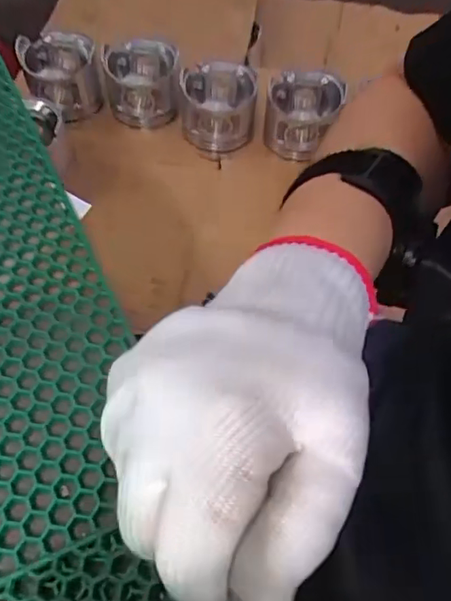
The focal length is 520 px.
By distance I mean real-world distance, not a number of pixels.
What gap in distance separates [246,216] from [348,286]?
657mm

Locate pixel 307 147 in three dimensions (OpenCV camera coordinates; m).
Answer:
(0.124, -0.229, 0.828)

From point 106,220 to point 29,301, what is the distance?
50.8cm

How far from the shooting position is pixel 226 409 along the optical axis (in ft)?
0.437

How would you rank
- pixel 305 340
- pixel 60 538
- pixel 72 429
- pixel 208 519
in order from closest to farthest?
pixel 208 519
pixel 305 340
pixel 60 538
pixel 72 429

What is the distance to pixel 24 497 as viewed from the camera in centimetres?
23.2

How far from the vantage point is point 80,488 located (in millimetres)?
237

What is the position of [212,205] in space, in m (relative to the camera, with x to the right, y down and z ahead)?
(-0.020, -0.146, 0.839)

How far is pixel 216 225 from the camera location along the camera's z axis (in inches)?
32.95

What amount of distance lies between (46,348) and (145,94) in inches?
24.53

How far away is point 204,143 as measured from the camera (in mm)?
842

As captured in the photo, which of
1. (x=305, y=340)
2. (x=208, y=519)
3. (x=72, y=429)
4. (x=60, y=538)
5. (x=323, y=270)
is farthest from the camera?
(x=72, y=429)

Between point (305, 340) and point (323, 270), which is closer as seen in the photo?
point (305, 340)

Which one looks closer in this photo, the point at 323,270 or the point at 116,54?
the point at 323,270

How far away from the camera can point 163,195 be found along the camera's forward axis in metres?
0.826

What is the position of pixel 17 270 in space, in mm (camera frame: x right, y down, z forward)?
(-123, -17, 309)

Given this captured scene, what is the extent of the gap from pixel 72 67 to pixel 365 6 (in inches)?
30.62

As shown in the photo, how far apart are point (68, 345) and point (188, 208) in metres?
0.576

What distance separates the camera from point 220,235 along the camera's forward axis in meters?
0.835

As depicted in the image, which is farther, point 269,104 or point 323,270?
point 269,104

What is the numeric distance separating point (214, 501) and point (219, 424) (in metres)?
0.019

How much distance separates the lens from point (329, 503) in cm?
13.4

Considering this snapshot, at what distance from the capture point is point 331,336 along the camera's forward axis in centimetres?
16.4
